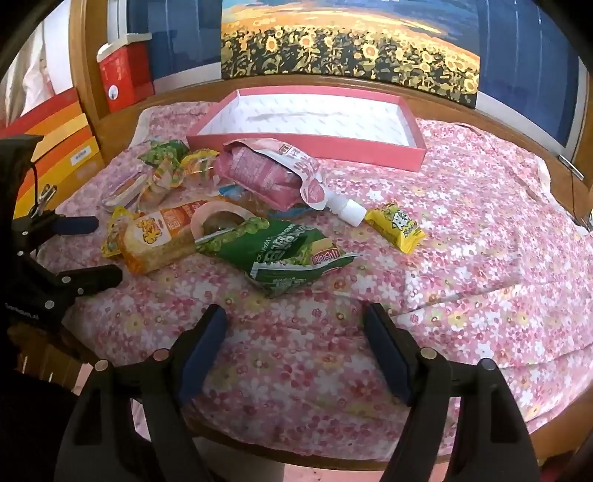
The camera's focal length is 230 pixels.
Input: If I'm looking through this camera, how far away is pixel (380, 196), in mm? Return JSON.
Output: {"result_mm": 185}
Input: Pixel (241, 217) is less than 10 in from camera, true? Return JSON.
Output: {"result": true}
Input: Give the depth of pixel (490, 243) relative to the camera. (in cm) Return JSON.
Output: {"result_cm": 14.7}
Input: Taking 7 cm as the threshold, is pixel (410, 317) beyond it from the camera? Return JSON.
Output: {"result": true}
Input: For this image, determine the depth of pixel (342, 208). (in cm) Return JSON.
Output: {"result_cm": 15.9}
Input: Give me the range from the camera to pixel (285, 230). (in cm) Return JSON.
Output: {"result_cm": 12.7}
